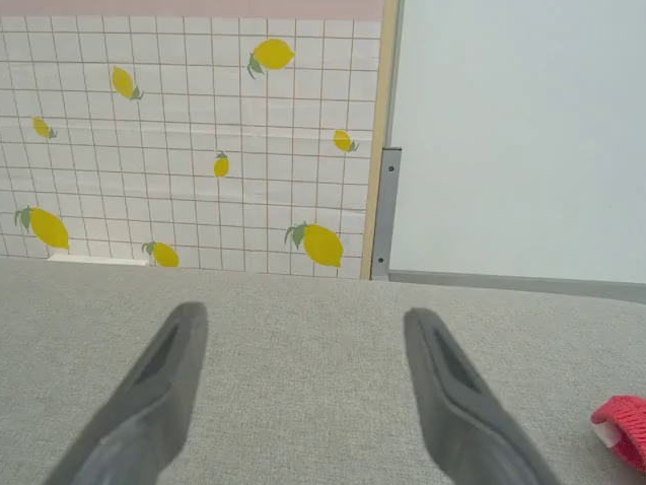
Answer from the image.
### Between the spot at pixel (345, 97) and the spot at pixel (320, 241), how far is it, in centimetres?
approximately 27.4 centimetres

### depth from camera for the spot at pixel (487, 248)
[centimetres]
approximately 114.4 centimetres

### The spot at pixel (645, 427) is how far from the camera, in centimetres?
approximately 26.6 centimetres

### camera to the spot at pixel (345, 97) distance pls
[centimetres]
approximately 90.5 centimetres

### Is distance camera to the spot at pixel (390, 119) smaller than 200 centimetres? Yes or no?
yes

